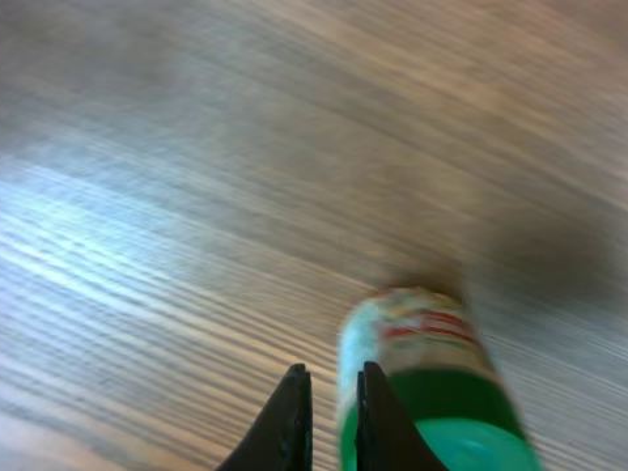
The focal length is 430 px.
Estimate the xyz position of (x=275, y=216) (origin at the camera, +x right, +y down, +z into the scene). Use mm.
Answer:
(-17, -8, 189)

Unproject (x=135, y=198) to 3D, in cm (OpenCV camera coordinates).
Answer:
(-7.8, -1.6, 19.1)

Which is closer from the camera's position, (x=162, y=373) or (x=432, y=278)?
(x=432, y=278)

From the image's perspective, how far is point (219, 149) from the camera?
0.18m

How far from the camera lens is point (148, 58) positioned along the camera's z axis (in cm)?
16.9

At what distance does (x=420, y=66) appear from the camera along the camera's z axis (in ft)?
0.53

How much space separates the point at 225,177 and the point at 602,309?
18.5cm

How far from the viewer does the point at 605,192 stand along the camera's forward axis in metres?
0.17

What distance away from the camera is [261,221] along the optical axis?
7.50 inches

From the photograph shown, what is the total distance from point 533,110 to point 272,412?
0.15 metres

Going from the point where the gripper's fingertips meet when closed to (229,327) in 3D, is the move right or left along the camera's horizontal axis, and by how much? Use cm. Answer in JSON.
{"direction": "left", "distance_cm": 4.6}

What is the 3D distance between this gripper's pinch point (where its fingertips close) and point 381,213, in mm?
103

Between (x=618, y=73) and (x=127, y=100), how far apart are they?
0.638 feet

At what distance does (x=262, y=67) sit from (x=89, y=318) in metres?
0.15

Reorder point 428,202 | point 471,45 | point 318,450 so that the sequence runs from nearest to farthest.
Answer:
point 471,45, point 428,202, point 318,450

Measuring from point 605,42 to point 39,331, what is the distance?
11.25 inches

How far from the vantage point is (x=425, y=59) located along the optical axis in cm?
16.1

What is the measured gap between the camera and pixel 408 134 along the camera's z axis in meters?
0.17

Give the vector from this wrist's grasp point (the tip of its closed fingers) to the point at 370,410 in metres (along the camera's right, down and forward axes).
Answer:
(0.005, -0.005, -0.024)

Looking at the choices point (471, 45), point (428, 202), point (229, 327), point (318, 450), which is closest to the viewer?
point (471, 45)

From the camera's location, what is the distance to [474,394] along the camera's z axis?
4.96 inches

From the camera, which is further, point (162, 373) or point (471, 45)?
point (162, 373)

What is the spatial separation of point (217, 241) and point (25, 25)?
0.364ft

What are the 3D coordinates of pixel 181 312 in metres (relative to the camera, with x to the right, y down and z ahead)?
(-0.065, 0.037, 0.211)

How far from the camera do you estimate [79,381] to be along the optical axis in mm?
232

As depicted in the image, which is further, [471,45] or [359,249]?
[359,249]

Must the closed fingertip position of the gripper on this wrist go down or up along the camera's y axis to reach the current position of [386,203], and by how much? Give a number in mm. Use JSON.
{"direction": "up", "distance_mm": 48}
